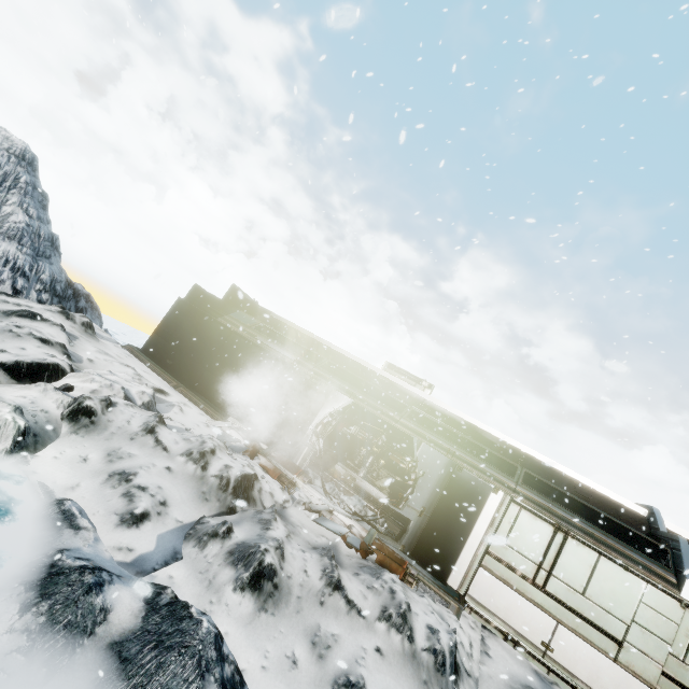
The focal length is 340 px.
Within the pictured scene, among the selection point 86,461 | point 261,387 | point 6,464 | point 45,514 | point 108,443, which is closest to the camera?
point 45,514

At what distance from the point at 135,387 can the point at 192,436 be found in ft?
7.90

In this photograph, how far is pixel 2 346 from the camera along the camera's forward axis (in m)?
7.79

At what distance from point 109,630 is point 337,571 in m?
3.48

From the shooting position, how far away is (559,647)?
298 inches

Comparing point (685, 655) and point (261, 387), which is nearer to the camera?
point (685, 655)

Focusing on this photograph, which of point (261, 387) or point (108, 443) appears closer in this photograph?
point (108, 443)

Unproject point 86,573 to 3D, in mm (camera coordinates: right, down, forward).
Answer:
(-3081, 2734, 4117)

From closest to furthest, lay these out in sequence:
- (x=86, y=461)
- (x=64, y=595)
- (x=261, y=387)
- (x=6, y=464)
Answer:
(x=64, y=595)
(x=6, y=464)
(x=86, y=461)
(x=261, y=387)

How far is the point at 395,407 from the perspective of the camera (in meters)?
16.1

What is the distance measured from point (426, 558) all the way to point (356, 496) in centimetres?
262

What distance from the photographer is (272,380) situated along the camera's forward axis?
12117 millimetres

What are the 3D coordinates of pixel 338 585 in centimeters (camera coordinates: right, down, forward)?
(-10, 410, 588)

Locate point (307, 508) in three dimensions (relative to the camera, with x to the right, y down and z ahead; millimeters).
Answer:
(-921, 4069, 8539)

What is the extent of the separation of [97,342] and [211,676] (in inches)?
457

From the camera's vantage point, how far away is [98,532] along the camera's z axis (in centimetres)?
514

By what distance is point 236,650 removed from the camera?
181 inches

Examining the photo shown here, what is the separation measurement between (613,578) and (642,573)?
746 millimetres

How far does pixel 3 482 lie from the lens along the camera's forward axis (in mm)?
5340

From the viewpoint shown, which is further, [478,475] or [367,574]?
[478,475]

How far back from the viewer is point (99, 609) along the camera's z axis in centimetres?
390

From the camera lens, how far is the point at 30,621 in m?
3.54

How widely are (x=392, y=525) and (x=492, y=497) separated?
543cm
